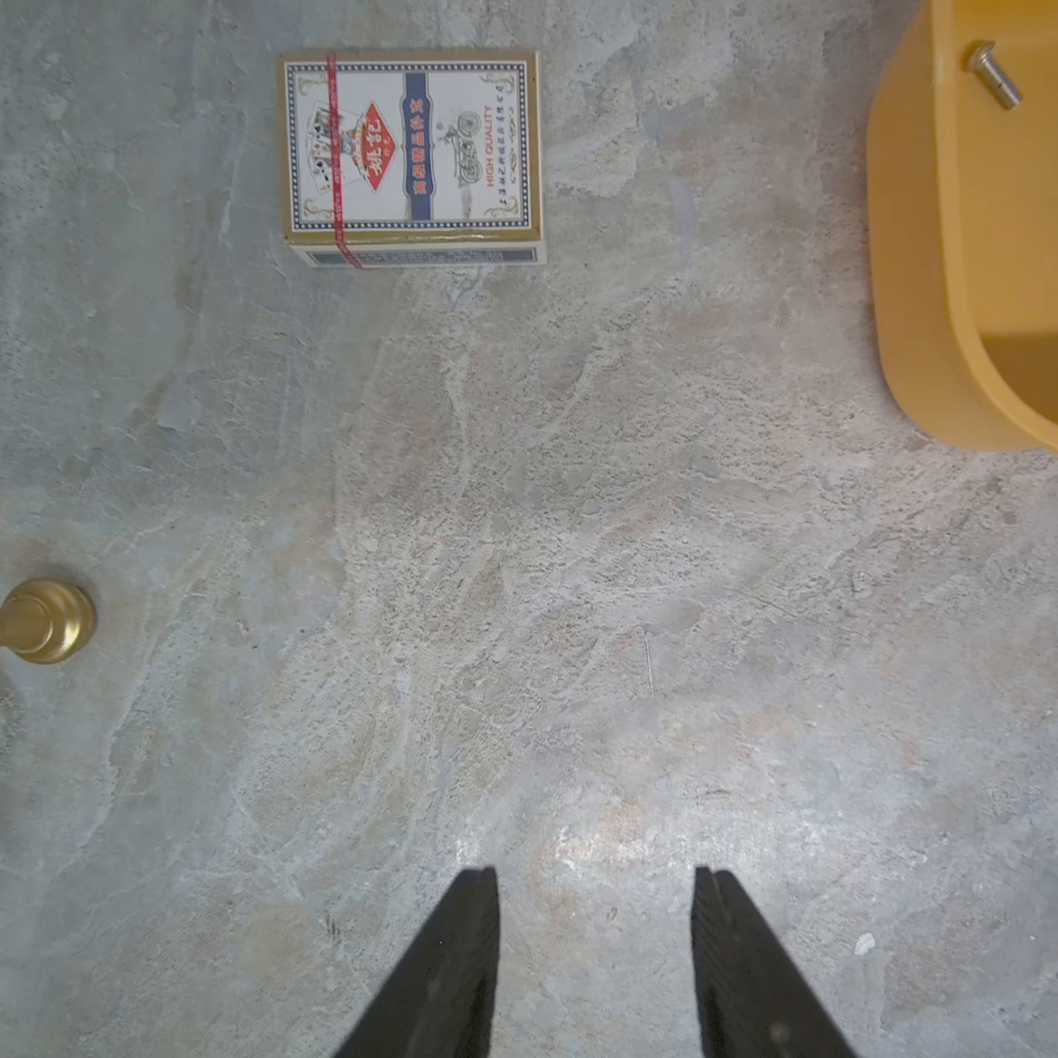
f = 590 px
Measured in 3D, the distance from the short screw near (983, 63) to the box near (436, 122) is 19.3 centimetres.
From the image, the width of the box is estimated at 8.5 centimetres.
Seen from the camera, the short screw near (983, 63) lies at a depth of 21.0 centimetres.
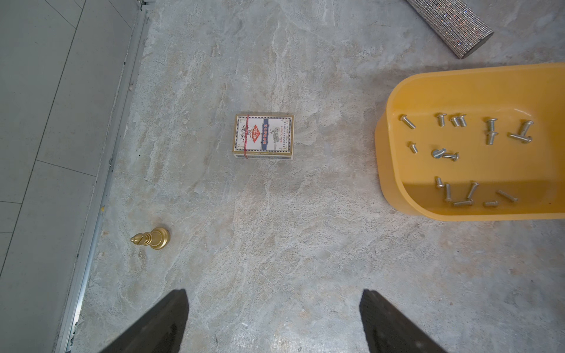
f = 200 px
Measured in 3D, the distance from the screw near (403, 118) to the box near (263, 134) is 20.0 centimetres.
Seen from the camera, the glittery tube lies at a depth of 27.9 centimetres.
